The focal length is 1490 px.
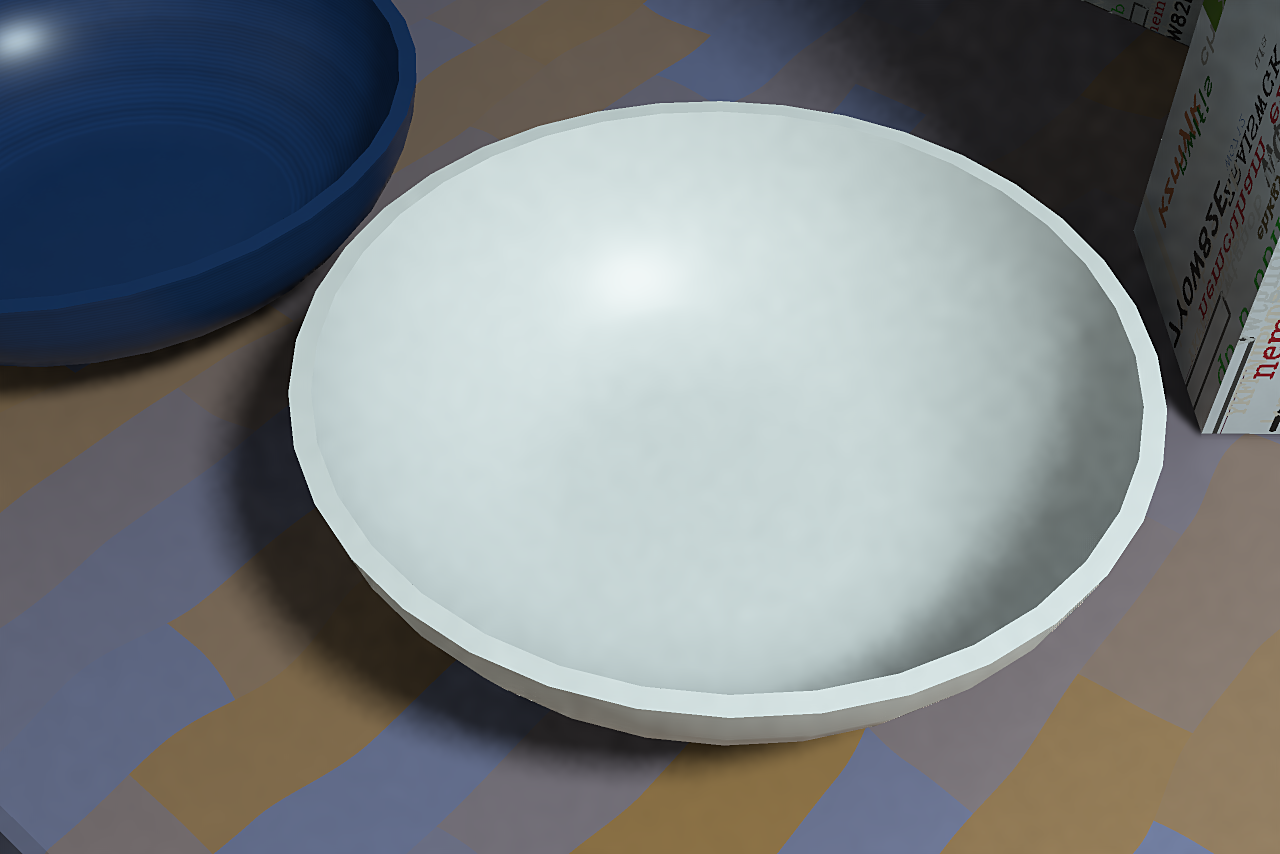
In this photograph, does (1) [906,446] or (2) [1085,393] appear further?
(1) [906,446]

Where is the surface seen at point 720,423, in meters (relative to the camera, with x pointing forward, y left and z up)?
(0.239, -0.013, 0.001)

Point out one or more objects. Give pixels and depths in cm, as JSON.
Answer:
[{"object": "bowl", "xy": [727, 418], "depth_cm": 24.0}]

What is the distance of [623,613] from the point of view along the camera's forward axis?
0.213 meters

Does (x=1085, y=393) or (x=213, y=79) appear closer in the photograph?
(x=1085, y=393)

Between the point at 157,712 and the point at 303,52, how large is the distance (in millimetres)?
141

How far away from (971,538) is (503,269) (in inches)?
3.38

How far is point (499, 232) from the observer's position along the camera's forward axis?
9.50 inches

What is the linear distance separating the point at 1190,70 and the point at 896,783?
132 mm

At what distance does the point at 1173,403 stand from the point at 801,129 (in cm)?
7.7

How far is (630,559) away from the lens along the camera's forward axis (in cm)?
22.0

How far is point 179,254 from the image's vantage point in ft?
0.880

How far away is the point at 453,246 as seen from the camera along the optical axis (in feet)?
0.775

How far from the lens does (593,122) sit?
0.796ft

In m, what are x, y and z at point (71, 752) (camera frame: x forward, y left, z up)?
(0.202, 0.077, -0.044)

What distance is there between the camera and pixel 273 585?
0.222 metres

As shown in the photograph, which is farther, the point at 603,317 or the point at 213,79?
the point at 213,79

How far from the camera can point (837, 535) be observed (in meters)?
0.223
